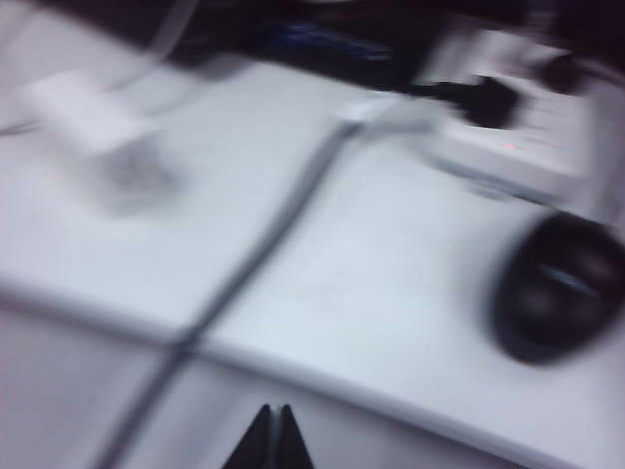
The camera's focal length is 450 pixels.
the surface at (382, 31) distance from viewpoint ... 40.2 centimeters
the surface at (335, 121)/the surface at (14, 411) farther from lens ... the surface at (335, 121)
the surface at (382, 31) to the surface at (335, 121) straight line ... 13.7 centimeters
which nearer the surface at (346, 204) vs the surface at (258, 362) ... the surface at (258, 362)
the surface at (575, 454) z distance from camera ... 19.0 centimeters
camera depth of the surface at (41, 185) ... 24.1 centimeters
